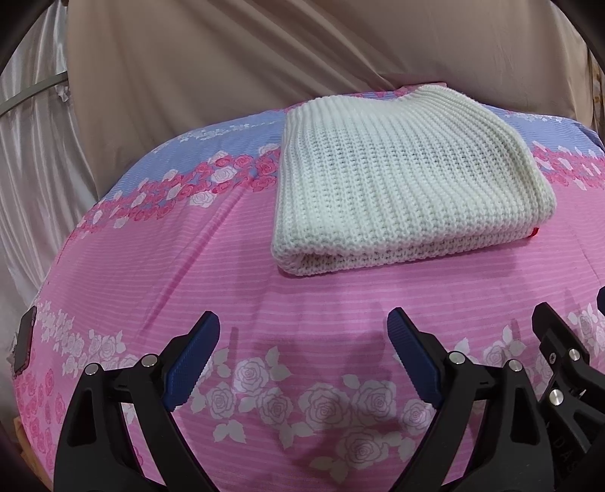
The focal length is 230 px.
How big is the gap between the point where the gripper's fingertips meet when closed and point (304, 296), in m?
0.01

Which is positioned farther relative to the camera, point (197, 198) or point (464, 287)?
point (197, 198)

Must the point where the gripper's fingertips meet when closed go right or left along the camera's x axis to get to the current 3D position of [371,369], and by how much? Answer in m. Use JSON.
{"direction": "right", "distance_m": 0.036}

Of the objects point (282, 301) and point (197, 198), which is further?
point (197, 198)

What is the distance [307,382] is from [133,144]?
72.0 centimetres

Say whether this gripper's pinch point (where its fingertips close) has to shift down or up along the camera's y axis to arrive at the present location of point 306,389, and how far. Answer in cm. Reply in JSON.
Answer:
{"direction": "down", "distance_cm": 3.9}

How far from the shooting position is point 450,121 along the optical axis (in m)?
0.15

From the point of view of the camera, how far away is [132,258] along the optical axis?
0.726 ft

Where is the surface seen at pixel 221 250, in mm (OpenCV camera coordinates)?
(-69, 3, 191)

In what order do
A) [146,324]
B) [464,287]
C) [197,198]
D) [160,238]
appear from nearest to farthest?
[464,287], [146,324], [160,238], [197,198]

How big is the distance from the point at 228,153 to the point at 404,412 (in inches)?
14.71

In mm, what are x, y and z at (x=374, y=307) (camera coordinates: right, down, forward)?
(43, 36, 129)

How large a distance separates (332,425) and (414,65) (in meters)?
0.60

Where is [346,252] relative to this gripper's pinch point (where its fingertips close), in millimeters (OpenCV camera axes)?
(25, -31, 1)

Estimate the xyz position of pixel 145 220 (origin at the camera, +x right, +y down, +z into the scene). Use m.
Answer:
(-0.222, -0.037, 0.275)

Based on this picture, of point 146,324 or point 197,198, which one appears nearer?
point 146,324

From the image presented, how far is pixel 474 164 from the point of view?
0.416ft

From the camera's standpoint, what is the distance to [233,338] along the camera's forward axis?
0.13 metres

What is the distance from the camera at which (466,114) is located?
141 mm

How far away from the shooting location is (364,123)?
17.0cm

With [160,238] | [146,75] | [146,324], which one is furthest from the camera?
[146,75]

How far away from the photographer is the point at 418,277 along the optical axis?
134mm

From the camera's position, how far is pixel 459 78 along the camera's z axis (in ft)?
1.10

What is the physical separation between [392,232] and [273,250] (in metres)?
0.07

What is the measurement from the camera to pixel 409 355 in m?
0.08

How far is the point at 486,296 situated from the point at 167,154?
1.787 feet

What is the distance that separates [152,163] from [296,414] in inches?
20.49
